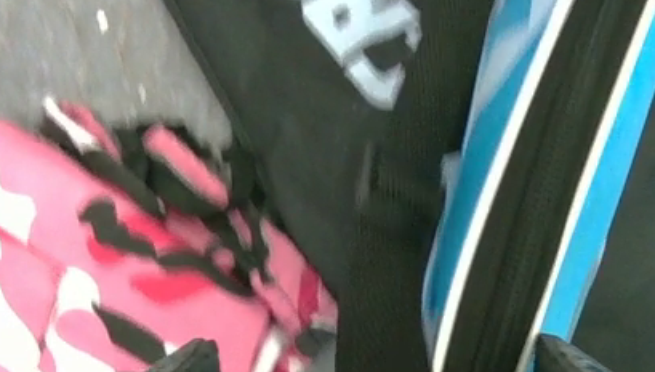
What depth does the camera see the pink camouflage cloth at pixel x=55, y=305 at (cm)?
41.5

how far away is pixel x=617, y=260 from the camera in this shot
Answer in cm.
33.7

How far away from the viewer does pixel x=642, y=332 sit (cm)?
33.1

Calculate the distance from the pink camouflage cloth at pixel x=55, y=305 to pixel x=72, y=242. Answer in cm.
4.1

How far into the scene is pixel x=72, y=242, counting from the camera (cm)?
40.7

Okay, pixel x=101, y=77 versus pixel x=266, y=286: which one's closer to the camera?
pixel x=266, y=286

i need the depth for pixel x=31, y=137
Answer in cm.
44.1

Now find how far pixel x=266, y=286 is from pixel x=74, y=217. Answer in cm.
11.8

